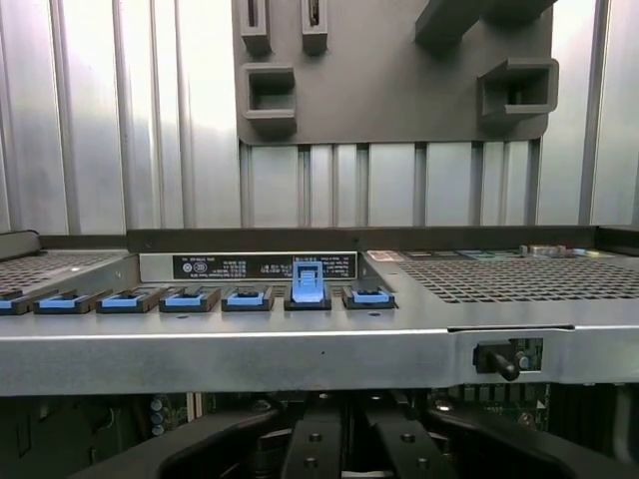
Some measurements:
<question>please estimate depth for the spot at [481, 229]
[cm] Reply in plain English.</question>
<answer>Relative to the camera, the spot at [481, 229] sits at a depth of 26.1 cm.</answer>
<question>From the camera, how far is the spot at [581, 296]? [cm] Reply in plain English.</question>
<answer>The spot at [581, 296] appears at a camera distance of 14.1 cm.</answer>
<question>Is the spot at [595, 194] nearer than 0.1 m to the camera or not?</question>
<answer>No.</answer>
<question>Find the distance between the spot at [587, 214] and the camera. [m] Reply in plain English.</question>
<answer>The spot at [587, 214] is at a depth of 0.276 m.</answer>
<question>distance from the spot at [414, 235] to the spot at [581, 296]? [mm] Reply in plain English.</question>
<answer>The estimated distance from the spot at [581, 296] to the spot at [414, 235] is 126 mm.</answer>
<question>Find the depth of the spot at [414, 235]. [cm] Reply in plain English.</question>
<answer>The spot at [414, 235] has a depth from the camera of 26.0 cm.</answer>
